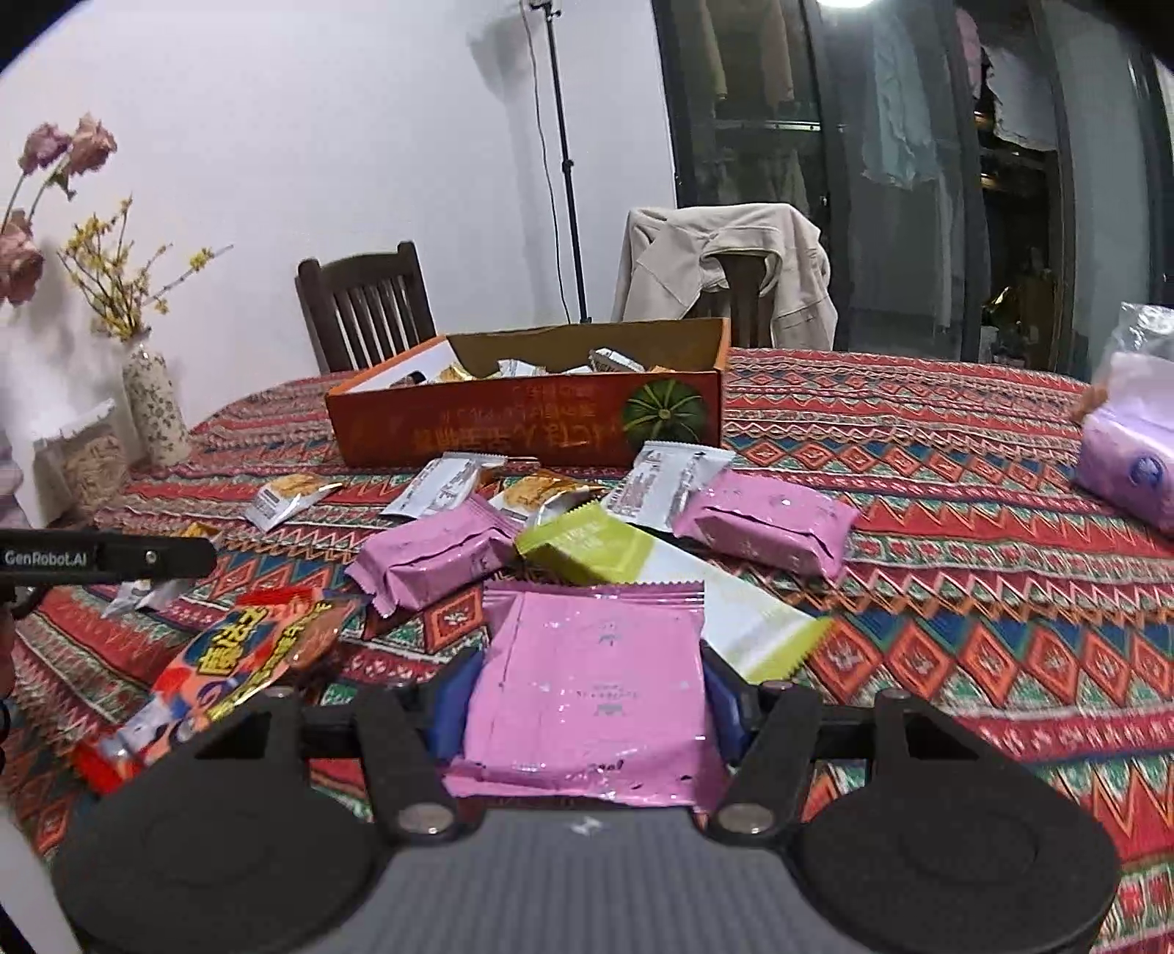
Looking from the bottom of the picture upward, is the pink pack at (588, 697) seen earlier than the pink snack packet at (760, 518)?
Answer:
Yes.
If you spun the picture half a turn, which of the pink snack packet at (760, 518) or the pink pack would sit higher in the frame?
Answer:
The pink pack.
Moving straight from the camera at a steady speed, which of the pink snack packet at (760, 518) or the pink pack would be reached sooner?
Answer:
The pink pack.
